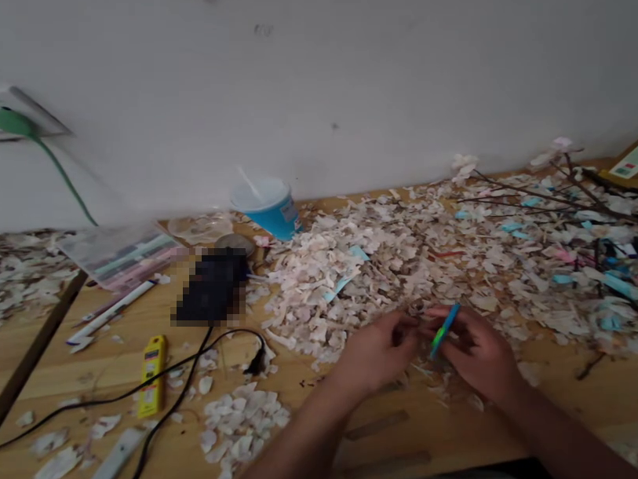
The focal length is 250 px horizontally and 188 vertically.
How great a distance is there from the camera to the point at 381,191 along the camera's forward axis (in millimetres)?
564

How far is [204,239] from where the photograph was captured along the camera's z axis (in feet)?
1.75

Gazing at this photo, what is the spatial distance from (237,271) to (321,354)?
0.24m

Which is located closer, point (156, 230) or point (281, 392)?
point (281, 392)

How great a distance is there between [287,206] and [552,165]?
552 mm

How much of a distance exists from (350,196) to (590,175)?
1.712 ft

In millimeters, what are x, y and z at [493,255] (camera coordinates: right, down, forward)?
(301, 35, 391)

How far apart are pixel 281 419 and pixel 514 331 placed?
344 mm

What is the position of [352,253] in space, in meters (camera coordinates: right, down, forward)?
(0.052, 0.028, 0.378)

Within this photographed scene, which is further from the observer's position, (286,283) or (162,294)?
(162,294)

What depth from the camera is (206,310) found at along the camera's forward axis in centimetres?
40.9

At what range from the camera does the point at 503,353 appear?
9.21 inches

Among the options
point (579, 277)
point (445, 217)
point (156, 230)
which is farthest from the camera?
point (156, 230)

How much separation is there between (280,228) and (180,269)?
21.2cm

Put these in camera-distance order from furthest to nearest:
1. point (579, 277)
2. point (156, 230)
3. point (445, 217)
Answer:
point (156, 230) → point (445, 217) → point (579, 277)

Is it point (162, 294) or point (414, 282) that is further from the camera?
point (162, 294)

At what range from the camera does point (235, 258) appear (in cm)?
47.0

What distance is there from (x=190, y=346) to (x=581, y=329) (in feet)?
1.87

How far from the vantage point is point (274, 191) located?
0.39 m

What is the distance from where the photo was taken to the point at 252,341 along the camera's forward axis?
0.39 metres

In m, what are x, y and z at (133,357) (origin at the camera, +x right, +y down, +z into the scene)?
(-0.275, 0.235, 0.408)

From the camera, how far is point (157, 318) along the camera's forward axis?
1.488 ft

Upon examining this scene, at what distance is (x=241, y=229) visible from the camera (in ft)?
1.82
